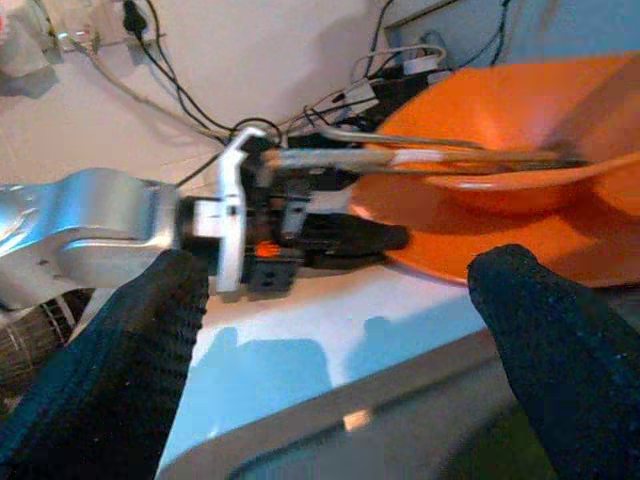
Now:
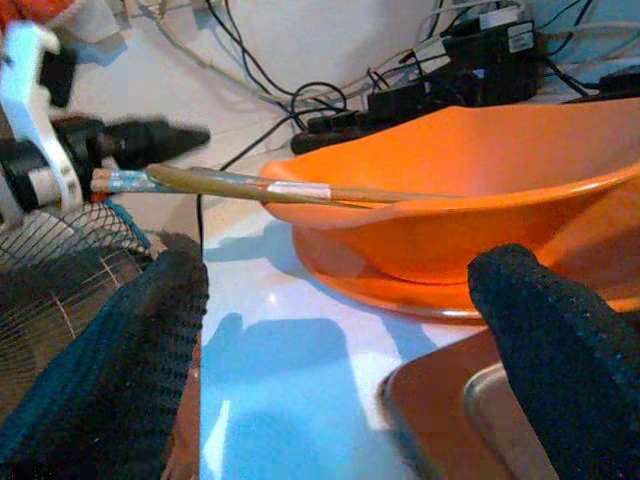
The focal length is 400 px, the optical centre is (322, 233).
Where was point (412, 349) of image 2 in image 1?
[228, 422]
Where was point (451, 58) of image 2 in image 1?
[378, 100]
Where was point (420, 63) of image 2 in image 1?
[351, 105]
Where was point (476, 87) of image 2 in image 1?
hidden
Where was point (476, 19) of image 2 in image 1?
[400, 65]
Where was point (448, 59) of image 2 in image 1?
[376, 101]
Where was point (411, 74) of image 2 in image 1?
[346, 113]
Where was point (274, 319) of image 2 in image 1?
hidden
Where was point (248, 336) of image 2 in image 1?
hidden
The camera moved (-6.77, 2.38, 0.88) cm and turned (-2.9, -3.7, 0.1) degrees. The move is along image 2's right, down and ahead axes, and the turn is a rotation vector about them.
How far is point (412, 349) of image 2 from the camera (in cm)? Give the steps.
Same point in image 1: (228, 422)
Lens distortion: small
Without the rotation = (228, 422) rotated by (2.9, 3.7, -0.1) degrees = (257, 396)
Parallax in x = 257 - 412 = -155 px
Pixels from centre = 257 - 322 = -65 px
Depth = (focal length * move right - pixels from centre * move ahead) / parallax = (400 * (-6.77) - (-65) * 0.88) / (-155) = (-2708 - (-57.2)) / (-155) = -2650.8 / (-155) = 17.1 cm
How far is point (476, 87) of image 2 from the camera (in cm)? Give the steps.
Same point in image 1: hidden, so can't triangulate
Depth by eye ~ 56.8 cm
